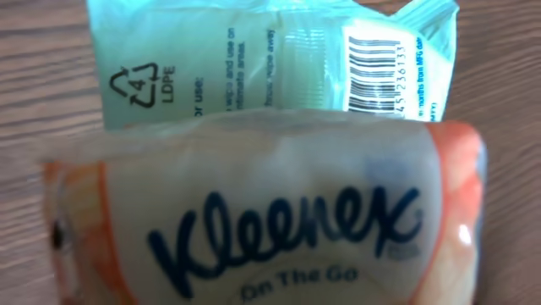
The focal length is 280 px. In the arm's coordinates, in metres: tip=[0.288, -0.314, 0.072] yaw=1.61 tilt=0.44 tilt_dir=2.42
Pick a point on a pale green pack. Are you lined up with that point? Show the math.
Pale green pack: pixel (254, 68)
Going straight down, the gripper lands at: (229, 190)
Error right in the picture ≈ 0.011 m
Error up in the picture ≈ 0.071 m
Picture right, in the arm's axes = (cos(yaw), sin(yaw)) = (cos(1.61), sin(1.61)) = (-0.039, 0.999)
Picture up, in the arm's axes = (-sin(yaw), cos(yaw)) = (-0.999, -0.039)
Move = error right * picture right + error up * picture up = 0.011 * (-0.039, 0.999) + 0.071 * (-0.999, -0.039) = (-0.071, 0.008) m
New position = tip + move = (0.288, -0.314) + (-0.071, 0.008) = (0.217, -0.306) m
Length of the move = sqrt((-0.071)^2 + 0.008^2) = 0.071 m
Lined up (within 0.02 m)? 0.071 >= 0.02, so no
